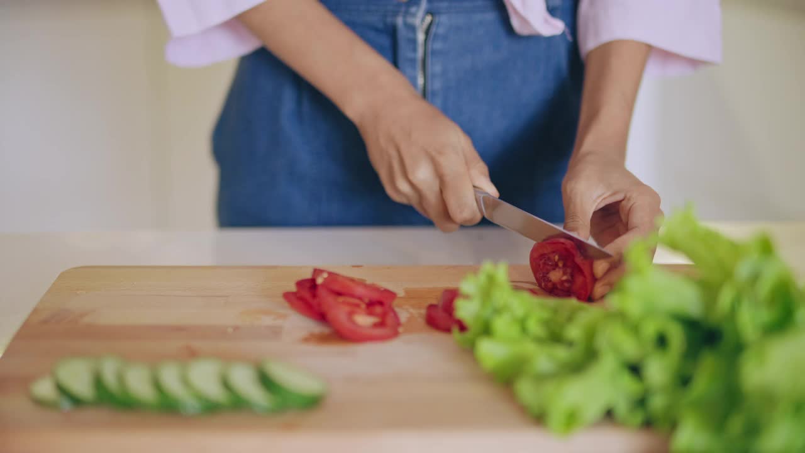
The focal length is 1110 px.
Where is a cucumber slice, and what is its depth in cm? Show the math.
Location: (292, 384)
Edge pixels: (260, 369), (322, 397)
Size in pixels = √((322 - 260)² + (397 - 369)²) = 68 px
Actual size ≈ 4.4 cm
Distance from the camera = focal length · actual size / size in pixels = 1110 · 4.4 / 68 = 71.8 cm
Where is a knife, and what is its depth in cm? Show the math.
Location: (529, 224)
Edge pixels: (475, 198), (610, 257)
Size in pixels = √((610 - 475)² + (257 - 198)²) = 147 px
Actual size ≈ 12.2 cm
Distance from the camera = focal length · actual size / size in pixels = 1110 · 12.2 / 147 = 92.1 cm
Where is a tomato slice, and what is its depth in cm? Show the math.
Location: (353, 287)
Edge pixels: (313, 275), (394, 300)
Size in pixels = √((394 - 313)² + (300 - 275)²) = 85 px
Actual size ≈ 6.4 cm
Distance from the camera = focal length · actual size / size in pixels = 1110 · 6.4 / 85 = 83.6 cm
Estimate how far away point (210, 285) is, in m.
0.903
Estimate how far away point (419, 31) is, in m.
1.055
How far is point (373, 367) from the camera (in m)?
0.766
